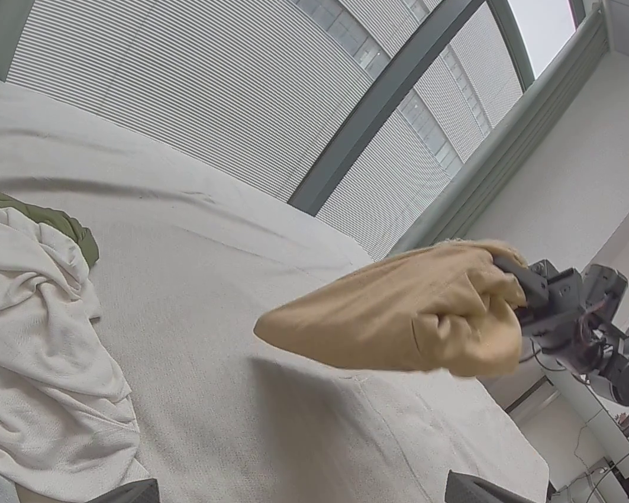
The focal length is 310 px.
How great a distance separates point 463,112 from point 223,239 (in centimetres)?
166.1

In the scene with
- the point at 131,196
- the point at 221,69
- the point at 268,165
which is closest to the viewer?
the point at 131,196

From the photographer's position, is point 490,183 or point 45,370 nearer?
point 45,370

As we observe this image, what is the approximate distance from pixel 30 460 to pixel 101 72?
46.43 inches

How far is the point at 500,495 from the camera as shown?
0.059 meters

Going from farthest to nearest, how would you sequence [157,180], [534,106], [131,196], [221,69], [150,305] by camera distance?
[534,106], [221,69], [157,180], [131,196], [150,305]

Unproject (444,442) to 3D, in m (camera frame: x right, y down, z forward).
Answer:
(0.237, 0.323, 0.448)

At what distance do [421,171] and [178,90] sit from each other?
1.307 m

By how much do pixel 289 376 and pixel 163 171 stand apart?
1.999ft

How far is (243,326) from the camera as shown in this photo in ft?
1.284

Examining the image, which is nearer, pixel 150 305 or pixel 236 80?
pixel 150 305

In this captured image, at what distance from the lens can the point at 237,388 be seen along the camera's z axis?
29.3 cm

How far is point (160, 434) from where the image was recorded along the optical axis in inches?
7.70

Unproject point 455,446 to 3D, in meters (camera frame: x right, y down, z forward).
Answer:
(0.271, 0.343, 0.460)

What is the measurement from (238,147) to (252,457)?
4.088 ft

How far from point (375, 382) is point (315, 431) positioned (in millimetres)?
203

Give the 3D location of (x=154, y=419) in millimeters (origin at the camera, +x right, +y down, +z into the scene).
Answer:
(-131, 131, 203)

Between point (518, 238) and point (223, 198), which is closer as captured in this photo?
point (223, 198)

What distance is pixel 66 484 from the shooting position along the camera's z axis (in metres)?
0.115

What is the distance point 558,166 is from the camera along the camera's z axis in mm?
1767

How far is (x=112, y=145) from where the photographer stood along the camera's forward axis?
67.2 cm

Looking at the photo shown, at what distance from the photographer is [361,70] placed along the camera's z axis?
4.513ft

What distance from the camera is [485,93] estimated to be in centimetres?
164.9
